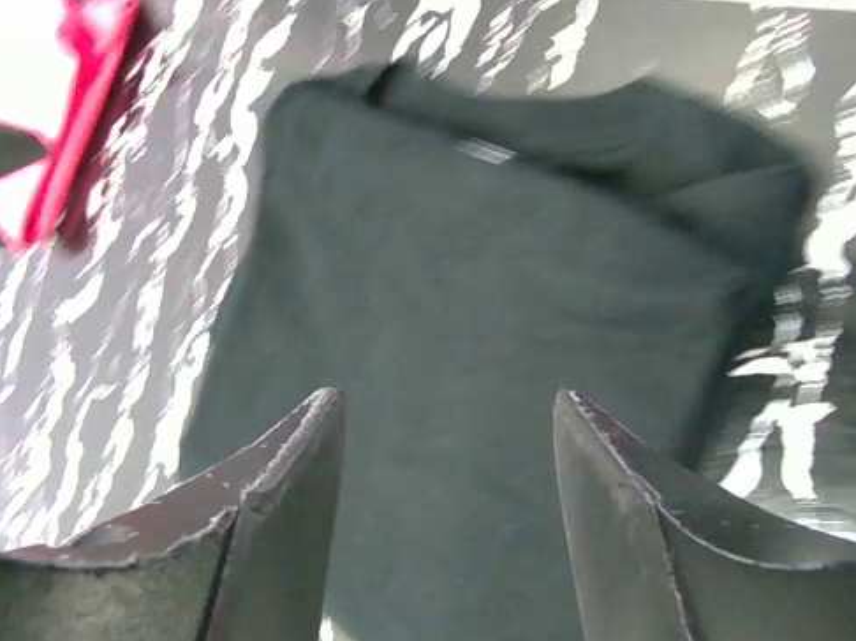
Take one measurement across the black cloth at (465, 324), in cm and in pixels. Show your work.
Real size ≈ 27.6 cm
Edge pixels: (330, 613), (571, 99)
Size in the image = √((571 - 330)² + (613 - 99)²) = 568 px
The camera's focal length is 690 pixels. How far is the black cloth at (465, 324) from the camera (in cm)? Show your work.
Distance = focal length × real size / size in the image = 690 × 27.6 / 568 = 33.5 cm
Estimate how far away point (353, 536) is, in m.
0.35
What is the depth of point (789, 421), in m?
0.23
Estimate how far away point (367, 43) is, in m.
0.37
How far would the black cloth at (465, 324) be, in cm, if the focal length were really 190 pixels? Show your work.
Distance = focal length × real size / size in the image = 190 × 27.6 / 568 = 9.2 cm
